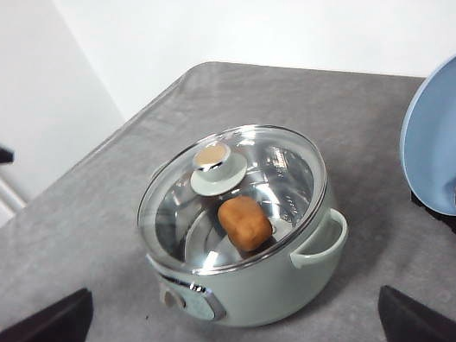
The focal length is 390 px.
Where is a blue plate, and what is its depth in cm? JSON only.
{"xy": [453, 124], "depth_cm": 46.7}
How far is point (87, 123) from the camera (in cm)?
163.2
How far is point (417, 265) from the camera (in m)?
0.478
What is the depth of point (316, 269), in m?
0.423
